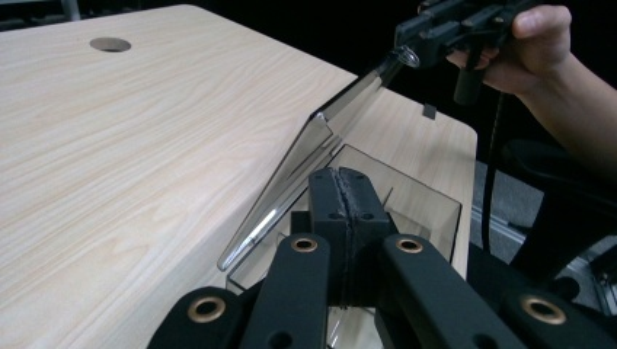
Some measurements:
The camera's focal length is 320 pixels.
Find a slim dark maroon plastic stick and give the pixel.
I can't answer that: there isn't a slim dark maroon plastic stick in the photo.
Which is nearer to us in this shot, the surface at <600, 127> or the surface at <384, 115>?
Between the surface at <600, 127> and the surface at <384, 115>, the one more in the foreground is the surface at <600, 127>.
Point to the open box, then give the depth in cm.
<406, 202>, 31.5 centimetres
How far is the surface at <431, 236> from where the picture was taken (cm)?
The surface at <431, 236> sits 31.0 centimetres from the camera.
